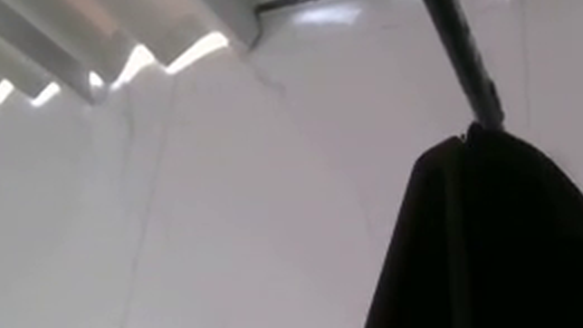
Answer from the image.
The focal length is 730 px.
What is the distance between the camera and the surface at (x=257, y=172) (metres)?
1.512 m
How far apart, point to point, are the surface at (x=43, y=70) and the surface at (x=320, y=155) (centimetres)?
73.1 cm
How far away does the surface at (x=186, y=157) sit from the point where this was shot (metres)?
1.618 m
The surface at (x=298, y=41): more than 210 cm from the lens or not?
Nope
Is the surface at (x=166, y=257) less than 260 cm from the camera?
Yep
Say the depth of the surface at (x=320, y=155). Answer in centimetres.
146.4 cm
